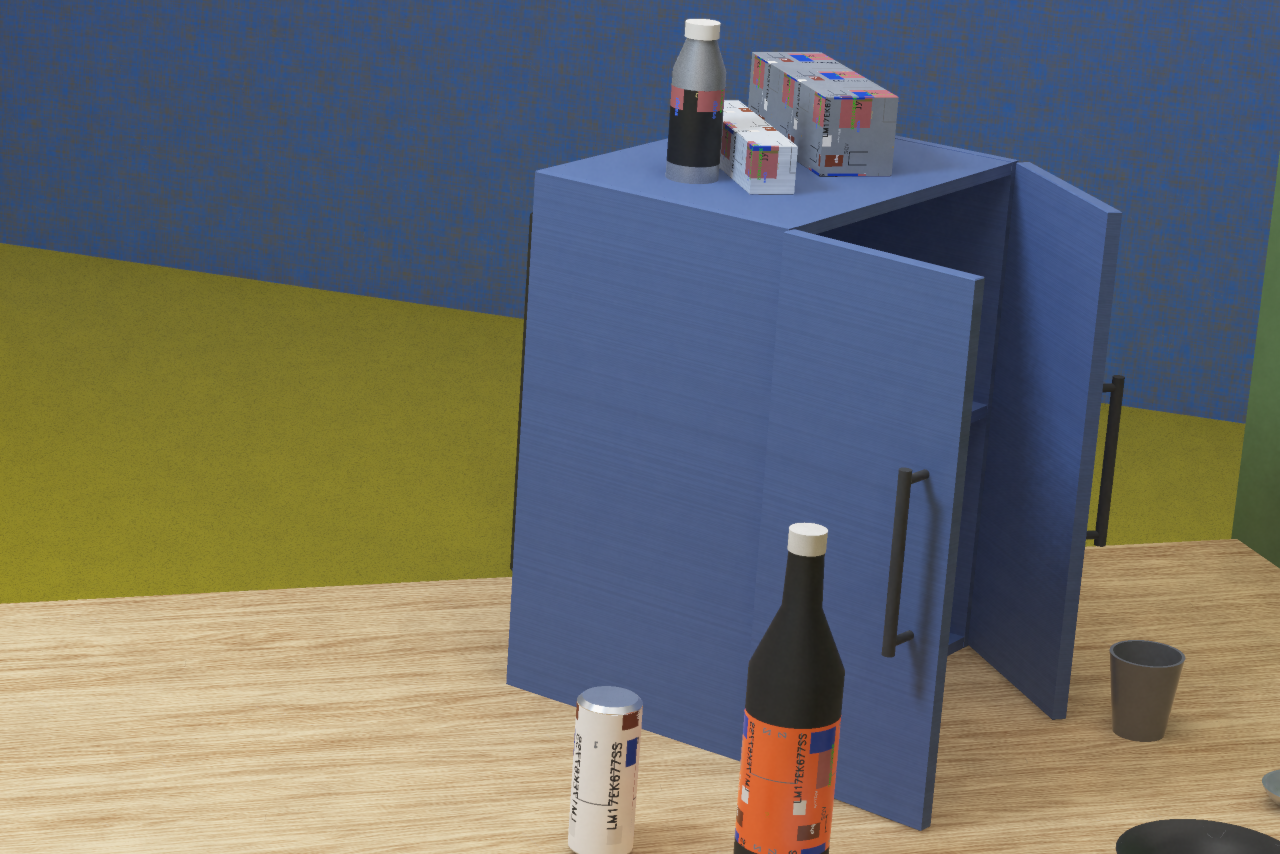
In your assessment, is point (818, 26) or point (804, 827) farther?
point (818, 26)

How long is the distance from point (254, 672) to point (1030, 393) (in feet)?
2.471

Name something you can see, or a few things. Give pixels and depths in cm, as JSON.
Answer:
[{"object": "box", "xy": [825, 112], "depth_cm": 288.5}, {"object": "cup", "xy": [1143, 688], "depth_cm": 293.3}]

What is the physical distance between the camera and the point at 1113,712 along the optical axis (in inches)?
116.76

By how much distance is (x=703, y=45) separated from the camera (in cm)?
281.6

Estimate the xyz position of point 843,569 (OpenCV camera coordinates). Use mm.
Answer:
(170, 119, 2729)

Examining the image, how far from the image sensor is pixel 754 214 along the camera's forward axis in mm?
2750

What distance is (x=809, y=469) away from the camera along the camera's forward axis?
2732mm

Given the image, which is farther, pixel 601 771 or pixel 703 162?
pixel 703 162

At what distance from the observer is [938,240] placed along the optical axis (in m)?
3.074

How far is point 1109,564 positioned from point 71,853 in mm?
1266

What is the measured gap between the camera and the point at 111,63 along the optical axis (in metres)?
6.538

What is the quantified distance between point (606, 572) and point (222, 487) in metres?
2.523

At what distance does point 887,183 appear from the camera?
289.5cm

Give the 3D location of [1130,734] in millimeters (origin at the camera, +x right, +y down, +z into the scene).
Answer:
(443, 278, 2955)

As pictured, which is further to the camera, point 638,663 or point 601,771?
point 638,663

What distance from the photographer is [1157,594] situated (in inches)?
131.34

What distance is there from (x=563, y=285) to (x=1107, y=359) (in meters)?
3.380
